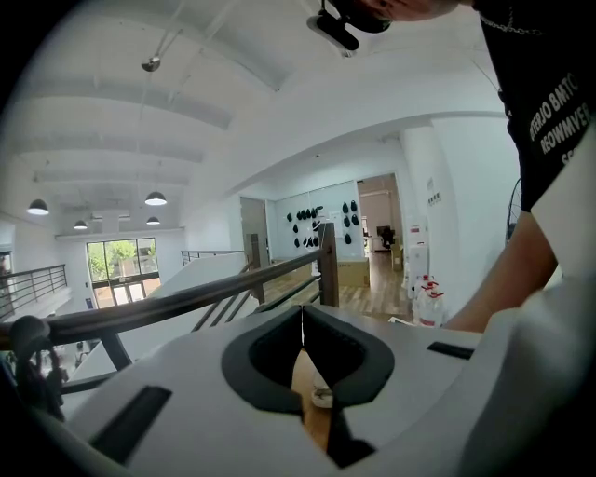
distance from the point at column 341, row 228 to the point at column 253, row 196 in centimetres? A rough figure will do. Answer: Approximately 237 centimetres
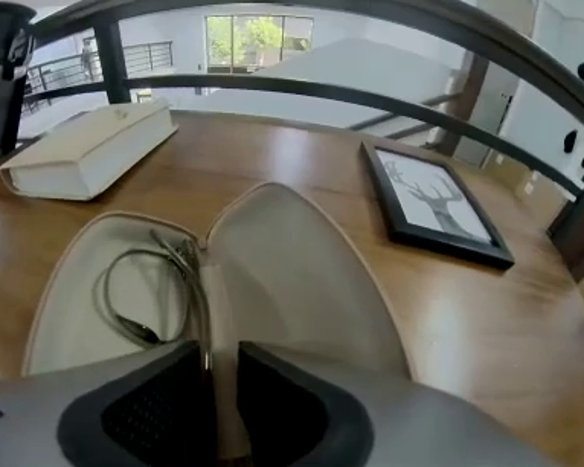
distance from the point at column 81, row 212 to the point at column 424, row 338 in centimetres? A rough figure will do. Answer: Approximately 29 centimetres
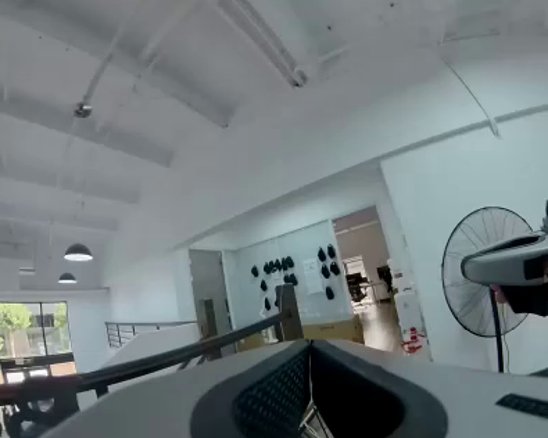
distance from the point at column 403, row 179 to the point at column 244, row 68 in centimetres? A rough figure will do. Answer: Approximately 208 centimetres
